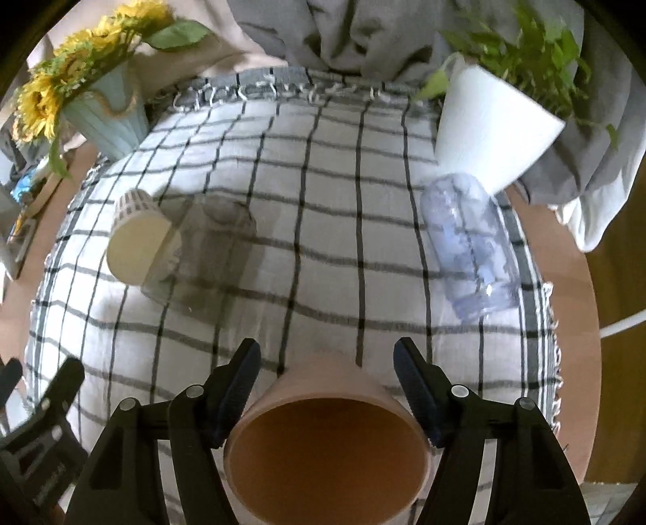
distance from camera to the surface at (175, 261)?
Close to 198 mm.
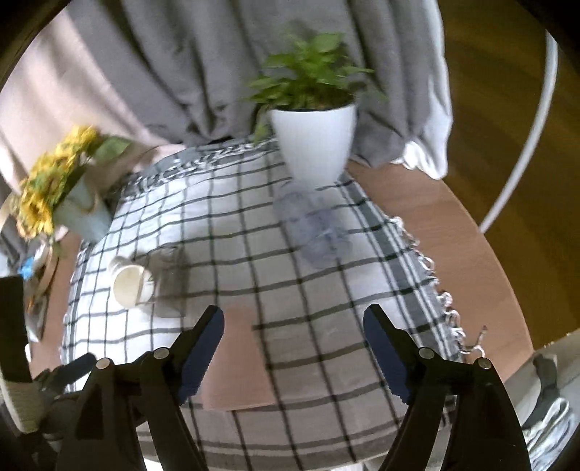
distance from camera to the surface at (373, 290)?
Close to 269 mm.
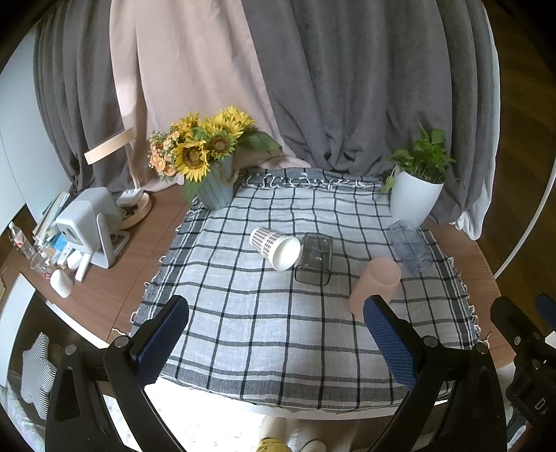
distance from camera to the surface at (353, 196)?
Close to 608 mm.
